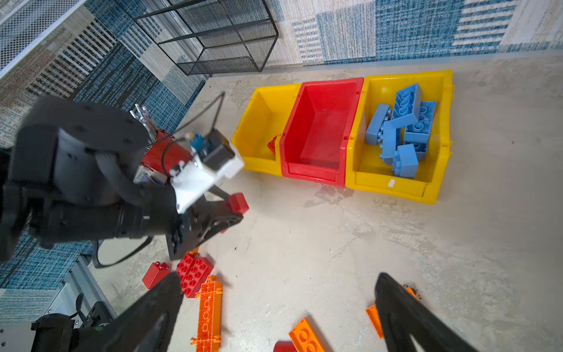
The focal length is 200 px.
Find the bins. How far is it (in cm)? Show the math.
Position in the image: (310, 174)
Endpoints: (308, 180), (327, 81)
Apparent size = √((327 - 308)² + (180 - 81)²) = 101 px
Real size ≈ 18.2 cm
Distance from the camera = focal length · real size / apparent size = 200 · 18.2 / 101 = 36.0 cm
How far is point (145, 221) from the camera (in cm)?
21.3
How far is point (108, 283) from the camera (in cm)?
51.0
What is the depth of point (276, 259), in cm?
35.8
